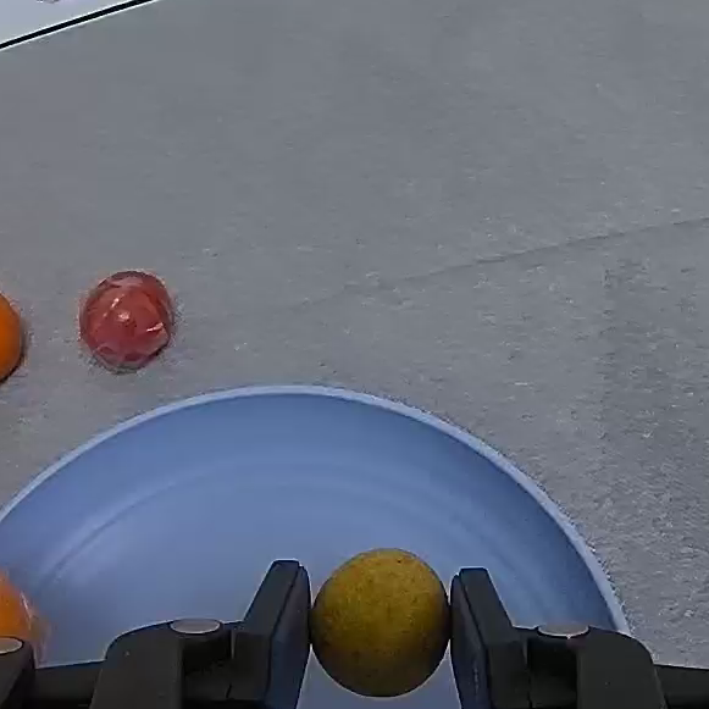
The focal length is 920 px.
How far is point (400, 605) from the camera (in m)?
0.132
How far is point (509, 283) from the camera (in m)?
0.285
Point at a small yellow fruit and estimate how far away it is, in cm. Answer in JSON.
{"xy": [380, 621], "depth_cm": 13.0}
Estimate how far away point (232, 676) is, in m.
0.098
